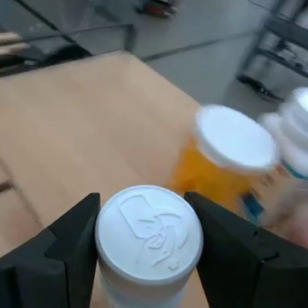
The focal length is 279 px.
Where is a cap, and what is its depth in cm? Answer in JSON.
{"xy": [106, 235], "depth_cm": 7.9}
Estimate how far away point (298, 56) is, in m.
2.168
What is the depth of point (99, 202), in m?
0.096
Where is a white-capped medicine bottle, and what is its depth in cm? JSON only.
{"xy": [149, 230], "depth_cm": 8.0}
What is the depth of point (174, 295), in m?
0.086
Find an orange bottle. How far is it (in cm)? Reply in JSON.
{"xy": [221, 163], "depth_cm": 13.5}
